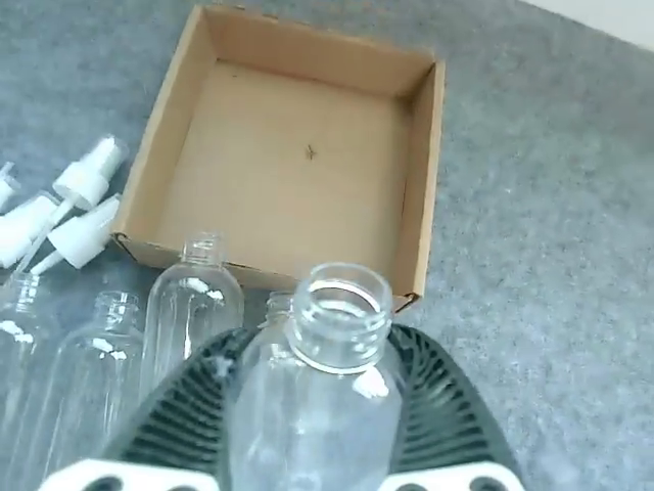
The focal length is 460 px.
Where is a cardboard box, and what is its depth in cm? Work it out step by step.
Pixel: (165, 153)
Endpoints: (147, 126), (435, 192)
Apparent size = √((435 - 147)² + (192 - 126)²) = 295 px
Actual size ≈ 15.4 cm
Distance from the camera = focal length · actual size / apparent size = 460 · 15.4 / 295 = 24.0 cm
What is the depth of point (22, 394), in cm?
22.2
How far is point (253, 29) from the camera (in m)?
0.281
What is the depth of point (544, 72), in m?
0.349
